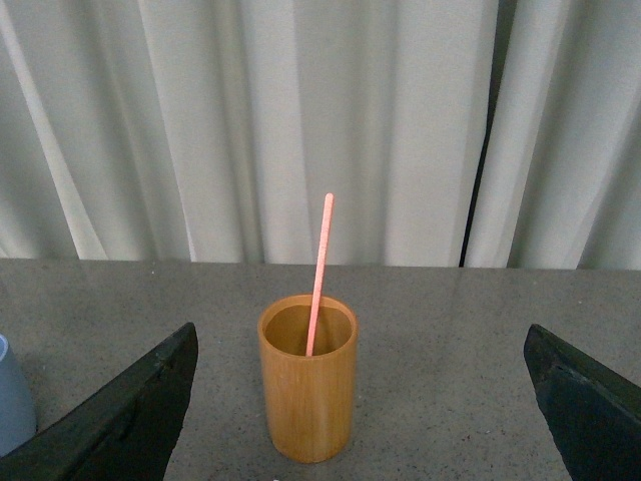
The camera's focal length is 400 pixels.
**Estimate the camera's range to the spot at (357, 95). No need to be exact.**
~54 cm

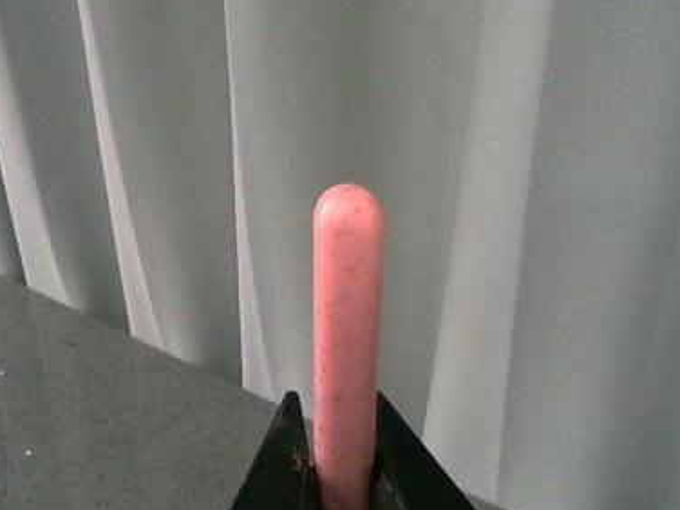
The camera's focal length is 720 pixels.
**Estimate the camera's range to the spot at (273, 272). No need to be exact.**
~51 cm

